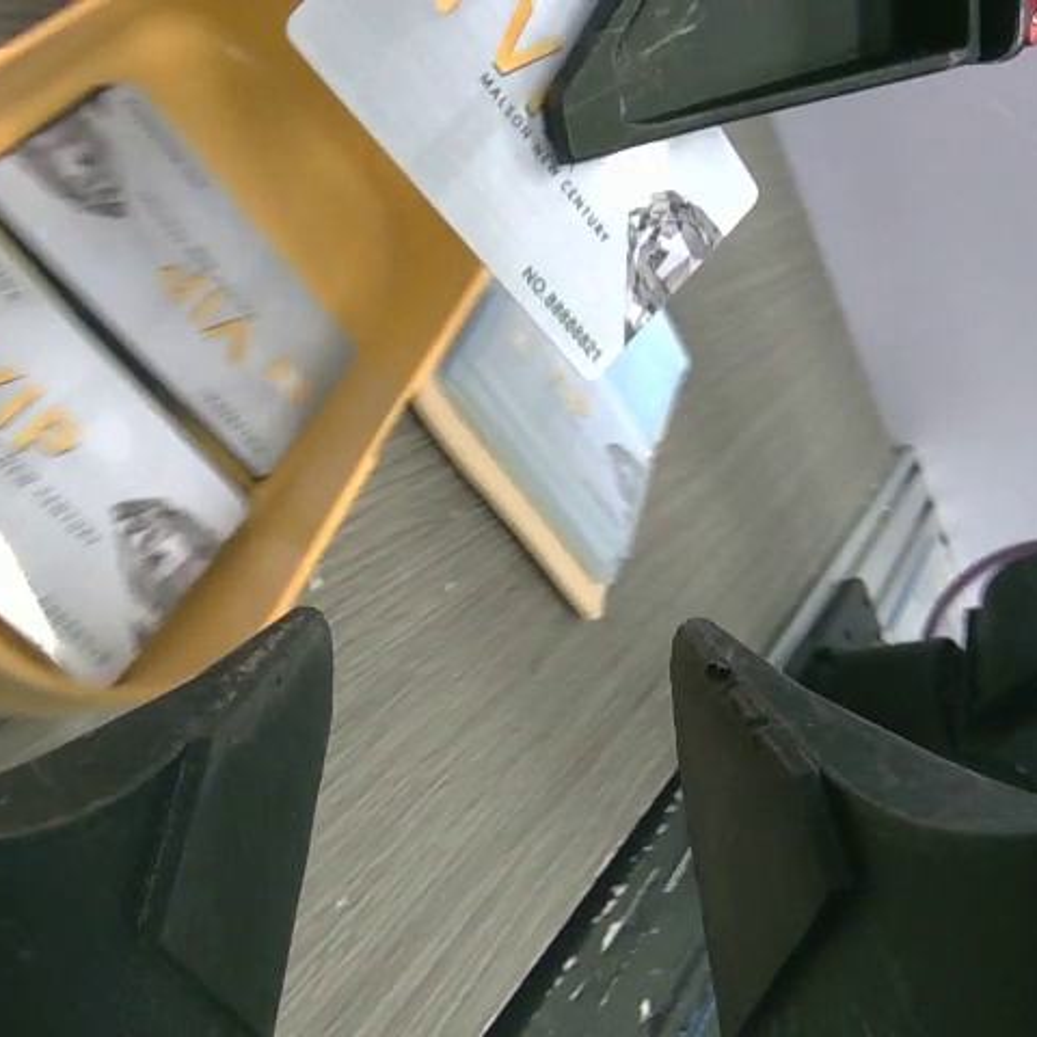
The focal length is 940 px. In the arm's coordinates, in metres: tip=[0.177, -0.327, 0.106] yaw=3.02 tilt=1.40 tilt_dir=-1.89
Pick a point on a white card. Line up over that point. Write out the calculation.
White card: pixel (593, 236)
Spot straight below the gripper: (209, 715)
Error right in the image ≈ 0.007 m
Error up in the image ≈ 0.077 m
Image right, in the arm's axes = (cos(yaw), sin(yaw)) = (cos(3.02), sin(3.02)) = (-0.993, 0.121)
Image up, in the arm's axes = (-sin(yaw), cos(yaw)) = (-0.121, -0.993)
Move = error right * image right + error up * image up = 0.007 * (-0.993, 0.121) + 0.077 * (-0.121, -0.993) = (-0.016, -0.076) m
Goal = tip + move = (0.177, -0.327) + (-0.016, -0.076) = (0.161, -0.403) m
Length of the move = sqrt((-0.016)^2 + (-0.076)^2) = 0.078 m
Already lined up (within 0.02 m)? 0.078 >= 0.02, so no
